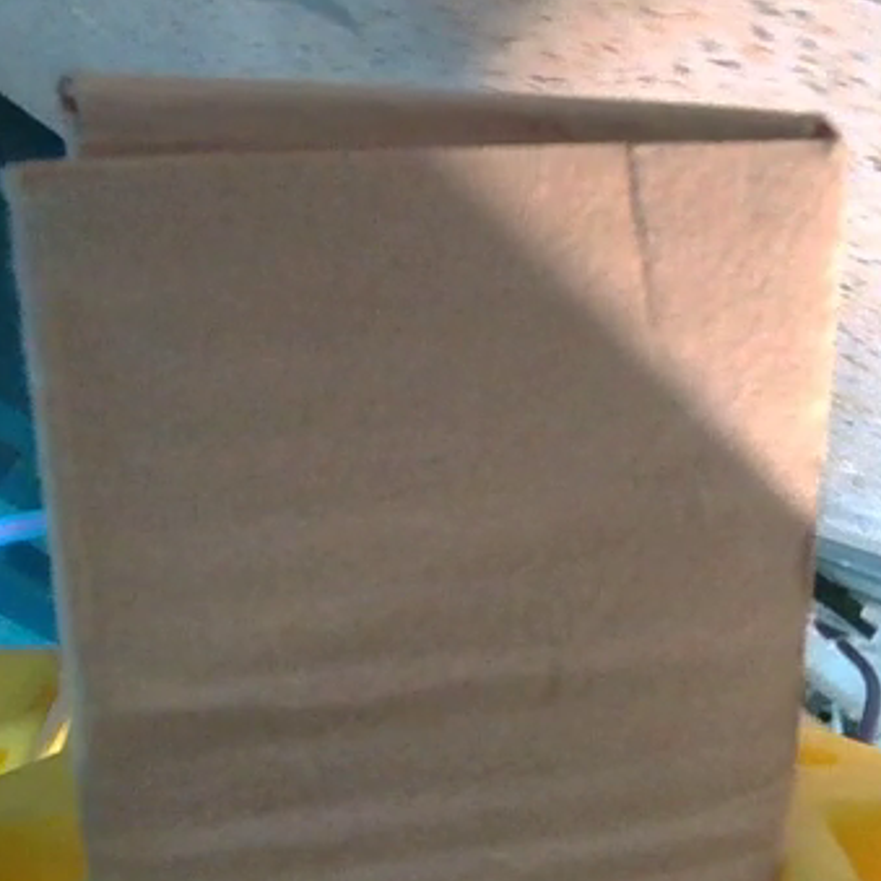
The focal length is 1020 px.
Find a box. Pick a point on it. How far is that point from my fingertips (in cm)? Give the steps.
Where the fingertips would meet: pixel (460, 757), depth ≈ 9.3 cm
Box: pixel (430, 578), depth ≈ 5.3 cm
Ahead = object depth - fingertip depth = 5.3 - 9.3 = -4.0 cm
Right of the fingertips ≈ -0.2 cm
Down from the fingertips ≈ -2.4 cm
Distance = √(ahead² + right² + down²) = √((-4.0)² + (-0.2)² + (-2.4)²) = 4.7 cm
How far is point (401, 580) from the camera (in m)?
0.053
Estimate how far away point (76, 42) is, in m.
0.367
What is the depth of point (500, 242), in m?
0.051
